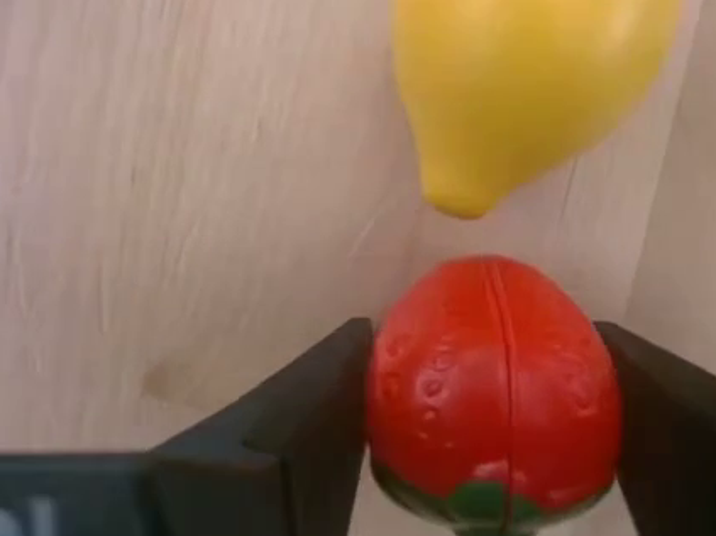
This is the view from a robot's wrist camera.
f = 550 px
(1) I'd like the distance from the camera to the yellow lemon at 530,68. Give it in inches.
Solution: Around 2.8 in.
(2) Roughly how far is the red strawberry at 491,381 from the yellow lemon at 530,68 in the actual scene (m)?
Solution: The distance is about 0.043 m.
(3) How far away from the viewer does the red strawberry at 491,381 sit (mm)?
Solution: Looks like 76 mm.
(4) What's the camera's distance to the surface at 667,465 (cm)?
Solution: The depth is 7.2 cm.
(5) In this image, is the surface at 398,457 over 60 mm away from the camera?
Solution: yes
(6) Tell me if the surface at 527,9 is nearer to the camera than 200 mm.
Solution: yes
